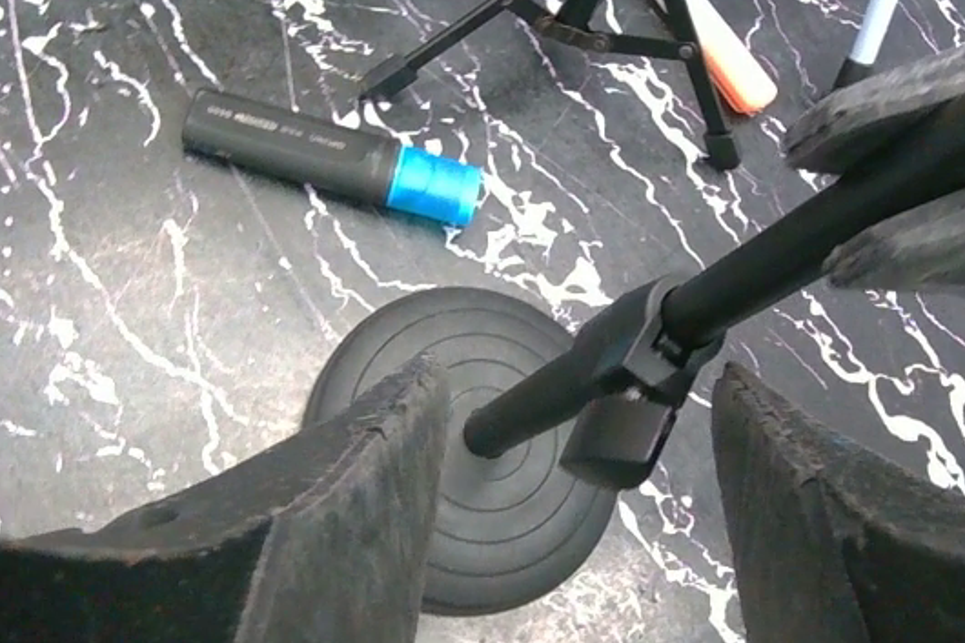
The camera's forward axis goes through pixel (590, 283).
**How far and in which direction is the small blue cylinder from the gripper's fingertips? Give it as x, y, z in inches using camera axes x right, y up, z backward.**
(-2.2, 2.1, -5.8)

